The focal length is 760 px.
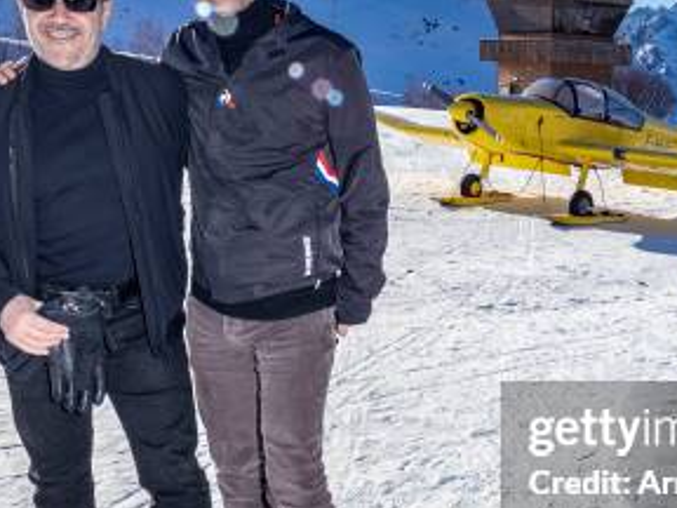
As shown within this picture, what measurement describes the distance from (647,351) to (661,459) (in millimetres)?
1640

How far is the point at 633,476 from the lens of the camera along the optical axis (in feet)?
13.0

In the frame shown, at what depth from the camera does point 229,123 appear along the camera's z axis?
2381 mm

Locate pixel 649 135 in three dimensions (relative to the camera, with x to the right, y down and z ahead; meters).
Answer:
(5.37, -2.04, 12.94)

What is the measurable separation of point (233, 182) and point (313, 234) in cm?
30

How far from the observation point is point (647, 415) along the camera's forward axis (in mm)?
4605

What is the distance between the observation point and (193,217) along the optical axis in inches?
104

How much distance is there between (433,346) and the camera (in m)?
5.78

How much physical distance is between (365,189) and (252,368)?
0.68 meters

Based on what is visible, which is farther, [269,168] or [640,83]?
[640,83]

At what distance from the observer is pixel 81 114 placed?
7.85ft

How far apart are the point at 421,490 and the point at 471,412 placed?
101 centimetres

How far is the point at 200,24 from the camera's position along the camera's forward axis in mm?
2535

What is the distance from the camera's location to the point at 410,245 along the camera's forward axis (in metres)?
9.35

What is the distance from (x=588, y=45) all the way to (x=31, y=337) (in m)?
52.3

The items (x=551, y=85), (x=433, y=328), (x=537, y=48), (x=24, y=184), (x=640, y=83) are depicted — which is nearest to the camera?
(x=24, y=184)

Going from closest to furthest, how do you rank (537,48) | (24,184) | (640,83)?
(24,184) → (537,48) → (640,83)

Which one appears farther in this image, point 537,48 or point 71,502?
point 537,48

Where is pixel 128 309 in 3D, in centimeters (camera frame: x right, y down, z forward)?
(-65, 17, 239)

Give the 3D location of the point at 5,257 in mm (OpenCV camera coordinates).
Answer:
(-1036, 12, 2427)

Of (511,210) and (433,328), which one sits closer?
(433,328)

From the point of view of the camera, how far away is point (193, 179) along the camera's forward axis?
2.49 m

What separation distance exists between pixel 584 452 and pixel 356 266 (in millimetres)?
2455
